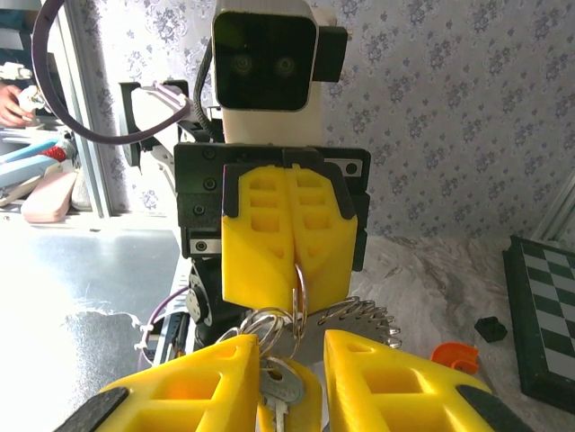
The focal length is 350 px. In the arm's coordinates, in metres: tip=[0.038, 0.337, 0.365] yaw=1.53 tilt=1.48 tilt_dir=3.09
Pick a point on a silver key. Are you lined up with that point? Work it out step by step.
Silver key: at (281, 387)
Spot straight below the gripper: (286, 388)
Gap right in the picture ≈ -0.002 m
Gap up in the picture ≈ 0.002 m
Picture right, in the arm's axes = (cos(yaw), sin(yaw)) = (cos(1.53), sin(1.53)) = (0.041, 0.999)
Picture up, in the arm's axes = (-sin(yaw), cos(yaw)) = (-0.999, 0.041)
Move = gap right × picture right + gap up × picture up = -0.002 × (0.041, 0.999) + 0.002 × (-0.999, 0.041) = (-0.002, -0.002) m
Target = tip + move = (0.038, 0.337) + (-0.002, -0.002) = (0.036, 0.335) m
Distance to move = √((-0.002)² + (-0.002)²) = 0.003 m
Lined up (within 0.02 m)? 0.003 < 0.02, so yes
